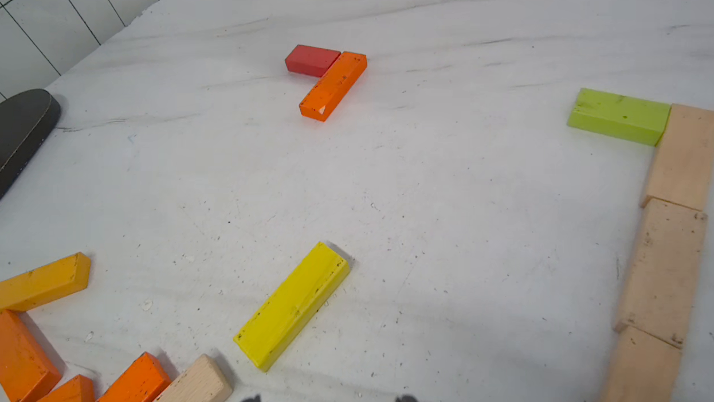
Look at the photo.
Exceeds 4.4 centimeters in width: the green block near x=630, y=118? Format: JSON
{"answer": false}
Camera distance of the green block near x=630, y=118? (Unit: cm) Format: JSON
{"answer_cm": 28.9}
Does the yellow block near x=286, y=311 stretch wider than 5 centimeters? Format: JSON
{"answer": false}
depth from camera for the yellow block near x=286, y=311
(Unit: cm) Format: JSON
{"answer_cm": 26.6}
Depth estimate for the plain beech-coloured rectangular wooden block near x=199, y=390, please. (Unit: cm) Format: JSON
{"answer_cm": 24.8}
